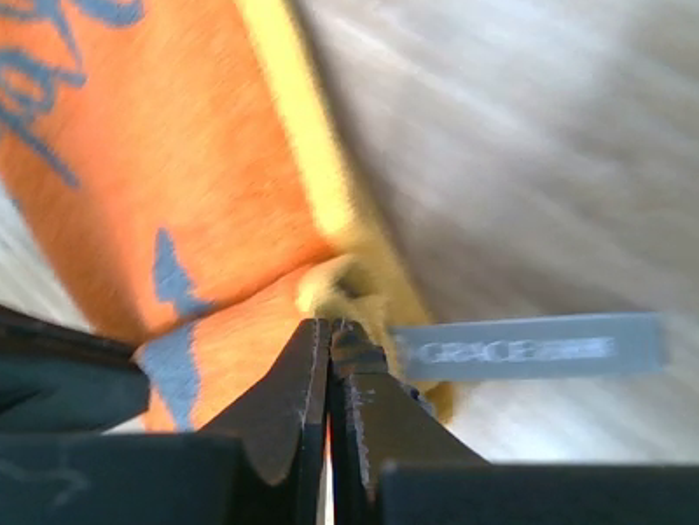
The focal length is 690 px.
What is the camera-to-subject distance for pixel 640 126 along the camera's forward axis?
0.386ft

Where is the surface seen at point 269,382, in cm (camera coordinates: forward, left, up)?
(10.3, 1.2, -1.8)

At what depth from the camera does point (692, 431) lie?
0.132m

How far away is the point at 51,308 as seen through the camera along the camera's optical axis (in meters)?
0.297

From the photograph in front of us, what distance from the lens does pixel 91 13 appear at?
0.611ft

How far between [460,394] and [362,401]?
0.250 feet

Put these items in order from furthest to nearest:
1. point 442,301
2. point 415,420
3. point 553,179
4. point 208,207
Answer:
point 208,207 > point 442,301 > point 553,179 > point 415,420

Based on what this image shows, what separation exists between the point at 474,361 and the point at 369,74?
6.6 centimetres

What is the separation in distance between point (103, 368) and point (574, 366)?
0.466 feet

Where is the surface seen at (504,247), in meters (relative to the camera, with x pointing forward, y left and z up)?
(0.143, -0.032, 0.003)

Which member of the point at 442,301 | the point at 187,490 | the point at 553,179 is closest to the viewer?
the point at 187,490

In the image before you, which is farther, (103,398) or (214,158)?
(103,398)

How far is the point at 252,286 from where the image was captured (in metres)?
0.181

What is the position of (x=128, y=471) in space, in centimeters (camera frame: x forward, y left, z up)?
(3.3, 1.1, -1.0)

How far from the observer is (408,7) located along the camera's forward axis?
13.8cm

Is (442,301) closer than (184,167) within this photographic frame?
Yes

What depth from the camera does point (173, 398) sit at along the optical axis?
0.210 m

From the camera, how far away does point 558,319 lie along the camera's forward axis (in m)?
0.139

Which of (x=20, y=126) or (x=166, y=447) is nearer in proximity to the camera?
(x=166, y=447)

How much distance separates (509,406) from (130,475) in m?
0.135

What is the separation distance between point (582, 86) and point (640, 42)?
0.47 inches

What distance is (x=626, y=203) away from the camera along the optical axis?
0.407ft

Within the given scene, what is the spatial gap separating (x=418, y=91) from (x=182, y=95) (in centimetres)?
6.7
